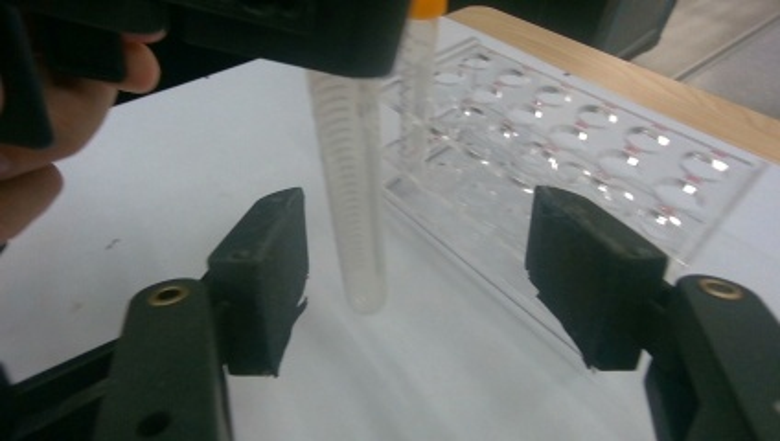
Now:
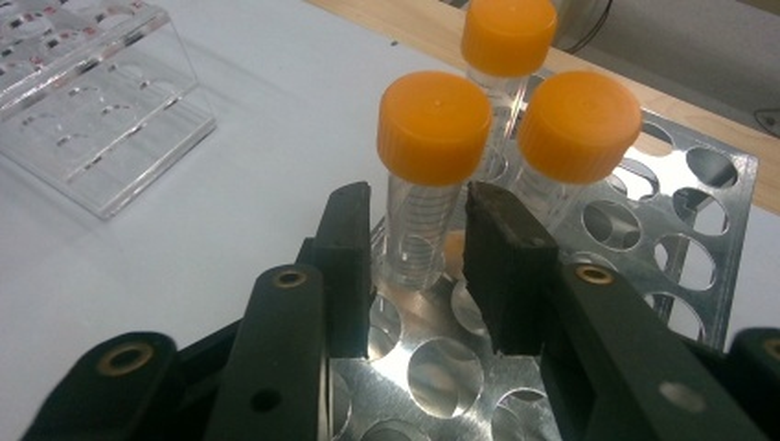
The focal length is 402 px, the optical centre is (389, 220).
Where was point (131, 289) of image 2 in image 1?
out of view
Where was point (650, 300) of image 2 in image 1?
out of view
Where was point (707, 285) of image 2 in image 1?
out of view
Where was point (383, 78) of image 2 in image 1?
out of view
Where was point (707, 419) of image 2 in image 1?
on the gripper
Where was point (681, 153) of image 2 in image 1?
out of view
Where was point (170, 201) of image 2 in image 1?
hidden
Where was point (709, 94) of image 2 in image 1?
out of view
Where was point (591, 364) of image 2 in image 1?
on the gripper
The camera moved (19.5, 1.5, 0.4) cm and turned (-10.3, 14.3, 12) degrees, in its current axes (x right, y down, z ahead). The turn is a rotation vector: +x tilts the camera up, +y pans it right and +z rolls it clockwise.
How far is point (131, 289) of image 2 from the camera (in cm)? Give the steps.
Match in image 1: out of view, so can't triangulate
Depth by eye ≈ 18.3 cm
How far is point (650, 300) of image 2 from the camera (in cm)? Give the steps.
Match in image 1: out of view, so can't triangulate
Depth by eye ≈ 11.3 cm
